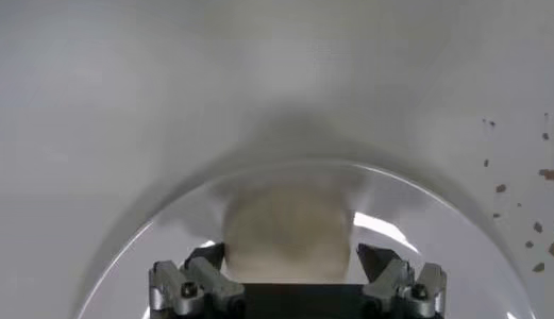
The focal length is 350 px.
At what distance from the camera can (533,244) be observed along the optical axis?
0.859ft

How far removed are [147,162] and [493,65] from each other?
27.6 centimetres

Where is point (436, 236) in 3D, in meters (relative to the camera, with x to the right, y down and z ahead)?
(0.110, 0.053, 0.240)

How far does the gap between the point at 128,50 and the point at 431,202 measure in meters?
0.242

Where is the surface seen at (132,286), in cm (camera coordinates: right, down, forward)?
(-9.3, 8.2, 22.3)

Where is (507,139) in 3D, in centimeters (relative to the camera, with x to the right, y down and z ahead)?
(17.8, -1.5, 27.1)

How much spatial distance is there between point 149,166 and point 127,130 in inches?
1.22

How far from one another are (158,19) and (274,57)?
0.091 m

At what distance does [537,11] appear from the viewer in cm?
28.7

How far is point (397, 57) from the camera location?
0.900 ft

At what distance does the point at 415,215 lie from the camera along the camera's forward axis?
0.787 feet

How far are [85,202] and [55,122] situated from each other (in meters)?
0.062

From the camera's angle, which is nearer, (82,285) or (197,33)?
(82,285)

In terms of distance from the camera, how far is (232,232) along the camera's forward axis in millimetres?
235

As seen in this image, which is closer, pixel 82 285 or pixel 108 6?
pixel 82 285

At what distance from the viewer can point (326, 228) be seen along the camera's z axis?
24.1cm

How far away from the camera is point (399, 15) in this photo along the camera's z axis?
27.9 cm

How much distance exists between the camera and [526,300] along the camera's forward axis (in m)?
0.239

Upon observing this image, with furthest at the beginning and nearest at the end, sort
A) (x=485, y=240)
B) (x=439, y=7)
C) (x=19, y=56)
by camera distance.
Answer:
(x=439, y=7)
(x=19, y=56)
(x=485, y=240)

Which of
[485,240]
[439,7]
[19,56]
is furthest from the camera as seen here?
[439,7]

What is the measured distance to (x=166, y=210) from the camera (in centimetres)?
22.4

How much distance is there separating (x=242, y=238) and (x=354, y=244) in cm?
7.8

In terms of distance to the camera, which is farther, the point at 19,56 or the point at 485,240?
the point at 19,56
